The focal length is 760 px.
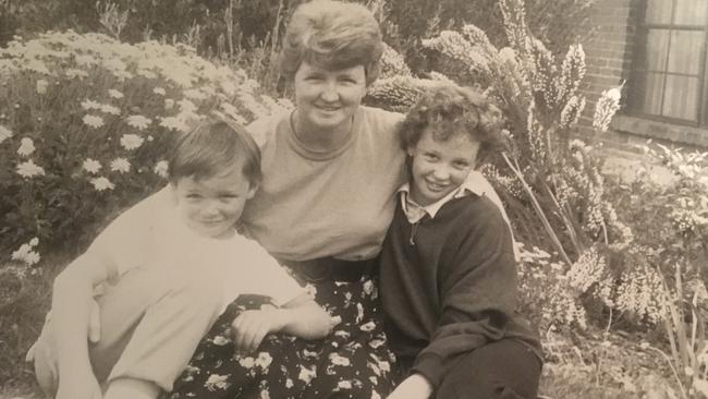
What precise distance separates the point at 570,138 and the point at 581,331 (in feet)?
1.65

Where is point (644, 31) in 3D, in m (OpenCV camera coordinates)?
(0.73, -0.43, 1.92)

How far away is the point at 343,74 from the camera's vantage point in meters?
1.36

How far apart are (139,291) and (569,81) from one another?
1.20m

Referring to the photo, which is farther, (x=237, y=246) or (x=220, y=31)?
(x=220, y=31)

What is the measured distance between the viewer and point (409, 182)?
1.47 metres

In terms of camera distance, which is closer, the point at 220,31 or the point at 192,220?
the point at 192,220

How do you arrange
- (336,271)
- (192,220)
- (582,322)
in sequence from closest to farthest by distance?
(192,220) < (336,271) < (582,322)

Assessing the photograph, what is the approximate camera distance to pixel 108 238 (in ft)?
3.97

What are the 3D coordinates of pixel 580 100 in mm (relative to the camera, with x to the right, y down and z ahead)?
(573, -250, 1922)

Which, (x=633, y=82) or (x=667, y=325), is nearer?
(x=667, y=325)

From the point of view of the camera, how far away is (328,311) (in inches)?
57.3

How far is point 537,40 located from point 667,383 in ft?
2.83

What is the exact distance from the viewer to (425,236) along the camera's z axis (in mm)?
1401

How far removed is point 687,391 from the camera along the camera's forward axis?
60.6 inches

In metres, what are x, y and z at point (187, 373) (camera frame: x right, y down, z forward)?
(-0.26, 0.27, 1.18)

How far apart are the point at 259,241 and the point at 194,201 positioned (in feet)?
0.74

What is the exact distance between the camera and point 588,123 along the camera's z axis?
201cm

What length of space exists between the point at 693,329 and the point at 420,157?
0.73 meters

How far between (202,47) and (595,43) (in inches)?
40.6

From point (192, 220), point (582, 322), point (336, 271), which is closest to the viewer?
point (192, 220)

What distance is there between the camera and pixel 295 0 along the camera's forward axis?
162 centimetres

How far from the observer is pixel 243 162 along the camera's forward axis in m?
1.31
